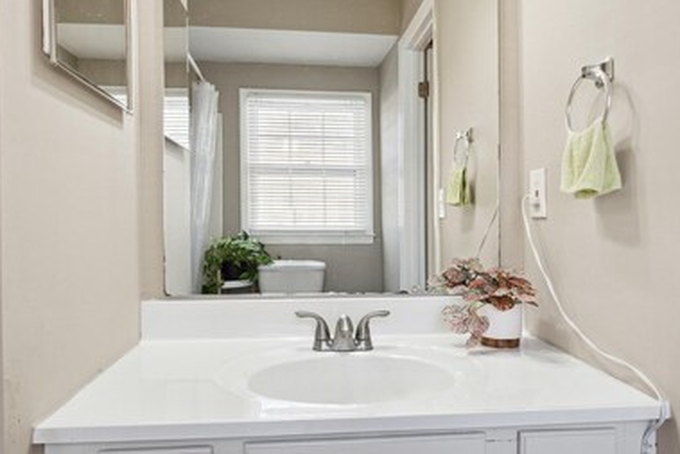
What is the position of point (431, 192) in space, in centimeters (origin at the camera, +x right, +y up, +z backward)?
(25, 9, -160)

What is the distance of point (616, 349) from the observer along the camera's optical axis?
1.16 metres

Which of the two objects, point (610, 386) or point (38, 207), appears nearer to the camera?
point (38, 207)

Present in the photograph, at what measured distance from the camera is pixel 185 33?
148 centimetres

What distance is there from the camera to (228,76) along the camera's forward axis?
4.92 ft

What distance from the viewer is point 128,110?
4.35 ft

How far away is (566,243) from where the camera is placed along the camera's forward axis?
1.34 metres

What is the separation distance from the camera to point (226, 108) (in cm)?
151

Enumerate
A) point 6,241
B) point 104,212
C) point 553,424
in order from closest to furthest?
point 6,241 < point 553,424 < point 104,212

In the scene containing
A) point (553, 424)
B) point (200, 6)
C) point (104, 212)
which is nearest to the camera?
point (553, 424)

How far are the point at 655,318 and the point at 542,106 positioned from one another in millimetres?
602

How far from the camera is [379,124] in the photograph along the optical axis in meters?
1.57

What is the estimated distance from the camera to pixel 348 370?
138cm

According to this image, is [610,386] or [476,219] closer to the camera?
[610,386]

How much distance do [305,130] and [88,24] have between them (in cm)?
61

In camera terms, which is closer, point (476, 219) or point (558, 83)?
point (558, 83)

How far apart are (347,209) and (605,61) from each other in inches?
28.2

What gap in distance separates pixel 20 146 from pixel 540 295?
3.82 ft

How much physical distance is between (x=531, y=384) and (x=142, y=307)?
91cm

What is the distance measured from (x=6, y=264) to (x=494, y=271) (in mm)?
989

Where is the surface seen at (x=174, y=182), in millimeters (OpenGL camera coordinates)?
(-409, 114, -1500)

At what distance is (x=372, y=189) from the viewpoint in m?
1.58

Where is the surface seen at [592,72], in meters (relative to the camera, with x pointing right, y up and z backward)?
(0.49, 0.30, -1.14)
